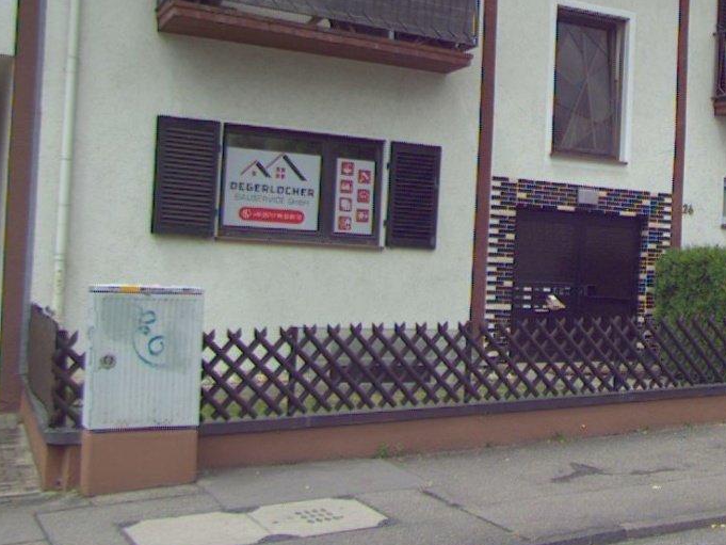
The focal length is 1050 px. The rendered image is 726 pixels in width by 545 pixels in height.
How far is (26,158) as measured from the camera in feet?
38.1

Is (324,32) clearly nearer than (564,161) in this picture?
Yes

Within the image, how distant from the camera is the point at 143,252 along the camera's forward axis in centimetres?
1210

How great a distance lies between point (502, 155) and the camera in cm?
1355

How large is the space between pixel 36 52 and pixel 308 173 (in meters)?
3.14

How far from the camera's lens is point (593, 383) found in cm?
1202

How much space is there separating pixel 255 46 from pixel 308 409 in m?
4.23

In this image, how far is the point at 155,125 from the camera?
11991mm

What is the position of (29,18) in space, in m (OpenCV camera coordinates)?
(-3.40, -2.55, 11.61)

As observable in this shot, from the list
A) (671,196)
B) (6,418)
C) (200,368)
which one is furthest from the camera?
(671,196)

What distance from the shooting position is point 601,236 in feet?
48.9

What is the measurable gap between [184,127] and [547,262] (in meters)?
4.98

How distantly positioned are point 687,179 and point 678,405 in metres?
5.39

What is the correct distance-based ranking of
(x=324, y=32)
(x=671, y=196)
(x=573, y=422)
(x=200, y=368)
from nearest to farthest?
(x=200, y=368)
(x=573, y=422)
(x=324, y=32)
(x=671, y=196)

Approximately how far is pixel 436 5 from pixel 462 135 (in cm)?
175

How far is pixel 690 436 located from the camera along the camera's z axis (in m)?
9.31

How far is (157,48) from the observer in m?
12.1

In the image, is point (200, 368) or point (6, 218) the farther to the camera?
point (6, 218)

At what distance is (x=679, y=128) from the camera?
14.5m

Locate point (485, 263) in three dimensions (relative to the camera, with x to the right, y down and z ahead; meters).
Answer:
(1.60, -0.10, 13.53)

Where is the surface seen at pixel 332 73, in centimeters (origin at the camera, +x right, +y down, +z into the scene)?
(-34, -230, 1278)

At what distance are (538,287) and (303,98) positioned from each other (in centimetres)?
400

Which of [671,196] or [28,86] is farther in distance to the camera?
[671,196]
